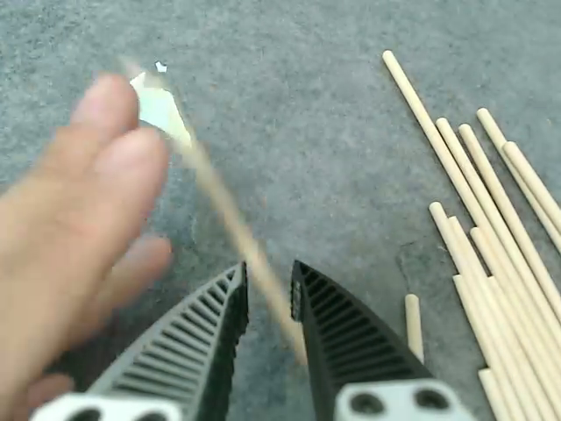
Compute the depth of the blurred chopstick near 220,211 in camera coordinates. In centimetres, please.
roughly 17.5 cm
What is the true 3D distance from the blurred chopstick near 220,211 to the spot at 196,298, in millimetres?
roughly 72 mm
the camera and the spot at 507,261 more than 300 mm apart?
no
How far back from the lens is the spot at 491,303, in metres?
roughly 0.175 m
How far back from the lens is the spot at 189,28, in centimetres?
roughly 20.8 cm
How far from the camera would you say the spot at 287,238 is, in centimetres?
roughly 17.6 cm
